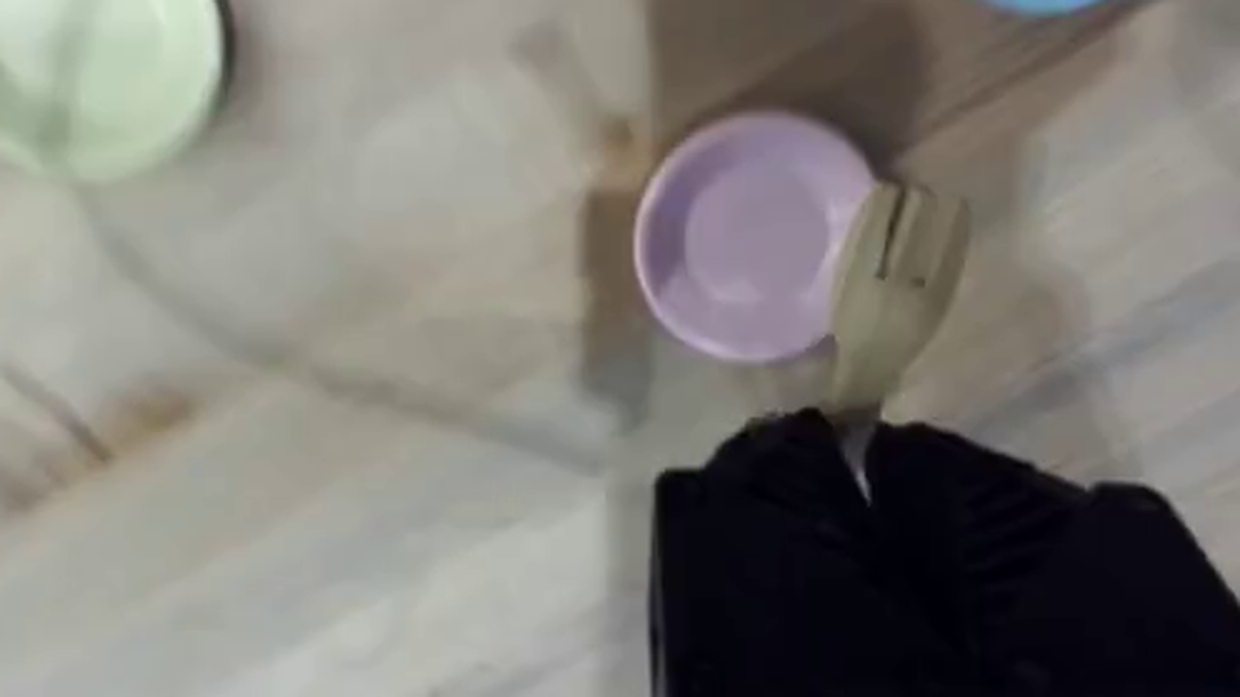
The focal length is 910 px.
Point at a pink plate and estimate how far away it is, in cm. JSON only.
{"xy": [758, 191], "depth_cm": 28.2}
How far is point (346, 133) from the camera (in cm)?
26.7
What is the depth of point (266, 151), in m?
0.266
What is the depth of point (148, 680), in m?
0.330
